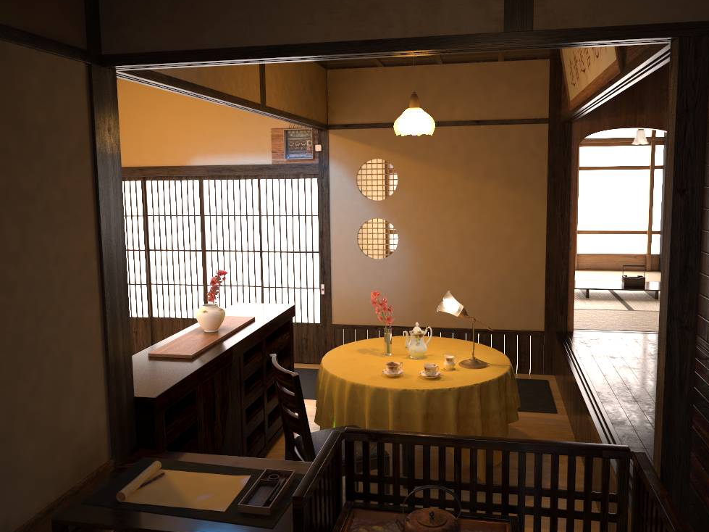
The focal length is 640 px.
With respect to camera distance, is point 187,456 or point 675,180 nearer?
point 675,180

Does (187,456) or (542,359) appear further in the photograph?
(542,359)

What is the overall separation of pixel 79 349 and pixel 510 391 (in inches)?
106

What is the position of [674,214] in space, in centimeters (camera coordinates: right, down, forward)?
(116, -19, 231)

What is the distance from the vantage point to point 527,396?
5.75 metres

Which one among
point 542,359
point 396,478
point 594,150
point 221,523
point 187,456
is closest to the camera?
point 221,523

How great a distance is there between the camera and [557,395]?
18.9ft

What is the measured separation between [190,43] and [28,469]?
1.74 meters

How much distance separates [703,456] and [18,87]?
12.1 ft

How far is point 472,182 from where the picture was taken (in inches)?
246

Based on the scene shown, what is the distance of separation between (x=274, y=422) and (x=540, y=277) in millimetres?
3011

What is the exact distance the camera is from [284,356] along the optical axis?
16.3 feet

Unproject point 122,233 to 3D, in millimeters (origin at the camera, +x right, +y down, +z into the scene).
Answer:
(-1034, -147, 2871)

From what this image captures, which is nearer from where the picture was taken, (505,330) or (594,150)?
(505,330)

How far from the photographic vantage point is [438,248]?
640cm

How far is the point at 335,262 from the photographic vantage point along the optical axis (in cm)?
664

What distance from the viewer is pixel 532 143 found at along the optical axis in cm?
607

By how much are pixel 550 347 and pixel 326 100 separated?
3303 millimetres

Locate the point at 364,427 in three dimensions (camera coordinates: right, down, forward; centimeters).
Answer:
(6, 100, 401)

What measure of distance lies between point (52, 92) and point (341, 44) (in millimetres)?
1108

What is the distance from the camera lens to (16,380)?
2.27 metres

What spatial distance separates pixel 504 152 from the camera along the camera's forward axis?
6.14 metres

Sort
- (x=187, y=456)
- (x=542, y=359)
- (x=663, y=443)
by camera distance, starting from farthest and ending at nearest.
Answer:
1. (x=542, y=359)
2. (x=187, y=456)
3. (x=663, y=443)
